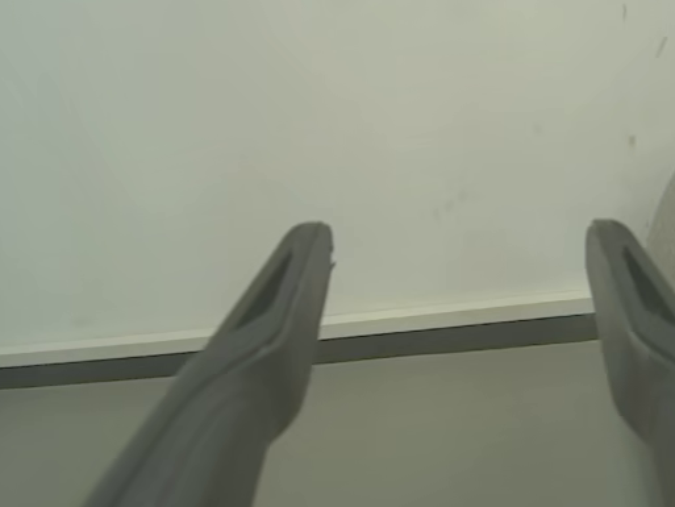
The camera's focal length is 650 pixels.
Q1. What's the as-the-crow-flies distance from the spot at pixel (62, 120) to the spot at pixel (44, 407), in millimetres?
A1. 411

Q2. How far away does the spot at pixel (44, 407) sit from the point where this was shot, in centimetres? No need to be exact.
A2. 94

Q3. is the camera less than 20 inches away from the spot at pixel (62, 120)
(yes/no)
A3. No

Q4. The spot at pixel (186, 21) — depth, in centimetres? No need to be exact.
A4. 63

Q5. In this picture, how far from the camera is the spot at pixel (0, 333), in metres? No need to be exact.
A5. 0.94

